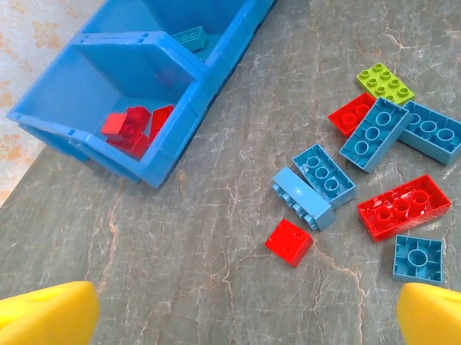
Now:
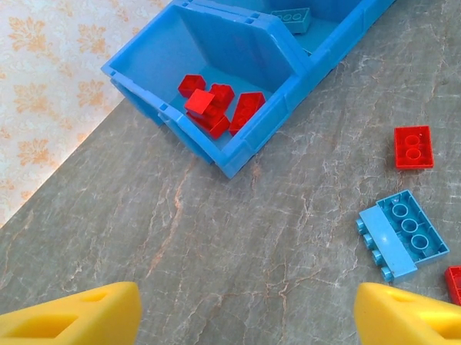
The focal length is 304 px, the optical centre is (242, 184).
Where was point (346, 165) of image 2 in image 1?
[260, 148]
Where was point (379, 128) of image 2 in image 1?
[281, 110]
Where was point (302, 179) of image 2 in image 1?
[224, 171]
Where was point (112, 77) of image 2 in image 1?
[19, 121]
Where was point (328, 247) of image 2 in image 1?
[258, 224]
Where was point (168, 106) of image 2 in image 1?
[75, 130]
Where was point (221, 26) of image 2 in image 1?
[118, 52]
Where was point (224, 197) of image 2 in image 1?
[156, 208]
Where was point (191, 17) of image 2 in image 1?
[90, 51]
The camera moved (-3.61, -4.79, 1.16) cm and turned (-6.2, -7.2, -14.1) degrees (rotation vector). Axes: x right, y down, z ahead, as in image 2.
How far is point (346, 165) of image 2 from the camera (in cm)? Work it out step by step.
In image 1: (260, 148)
Lens distortion: small
Without the rotation = (260, 148) rotated by (6.2, 7.2, 14.1) degrees = (312, 124)
Parallax in y = 124 - 165 = -41 px
Pixels from centre = 124 - 184 = -60 px
Depth = (focal length · move down - pixels from centre · move ahead) / parallax = (304 · (-4.79) - (-60) · 1.16) / (-41) = (-1456.16 - (-69.6)) / (-41) = -1386.56 / (-41) = 33.8 cm
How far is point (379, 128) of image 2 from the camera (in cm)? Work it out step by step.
In image 1: (281, 110)
Lens distortion: small
Without the rotation = (281, 110) rotated by (6.2, 7.2, 14.1) degrees = (345, 89)
Parallax in y = 89 - 128 = -39 px
Pixels from centre = 89 - 184 = -95 px
Depth = (focal length · move down - pixels from centre · move ahead) / parallax = (304 · (-4.79) - (-95) · 1.16) / (-39) = (-1456.16 - (-110.2)) / (-39) = -1345.96 / (-39) = 34.5 cm
